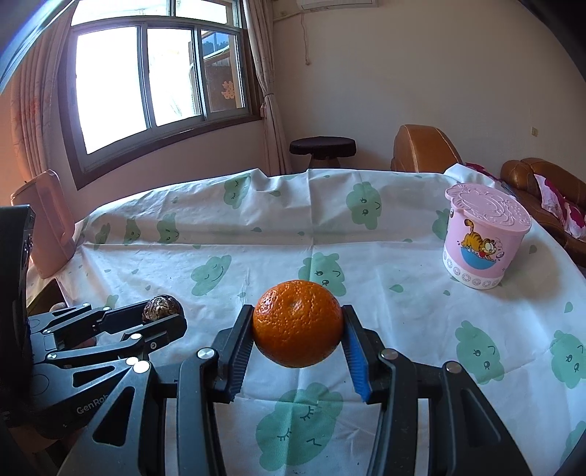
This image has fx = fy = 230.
relative to the orange @ (297, 323), is the pink cup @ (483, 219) left or right in the picture?
Answer: right
The direction from the pink cup to the orange @ (297, 323) in the image: down or up?
Answer: down
Can you tell me if the orange @ (297, 323) is too wide for a gripper that opens to 90 millimetres?
Answer: no
Is the pink cup found to the left or right of the soft white cloth @ (212, 243) in this wrist-cam image?
Answer: right
To head to the orange @ (297, 323), should the soft white cloth @ (212, 243) move down or up in the image?
Answer: down
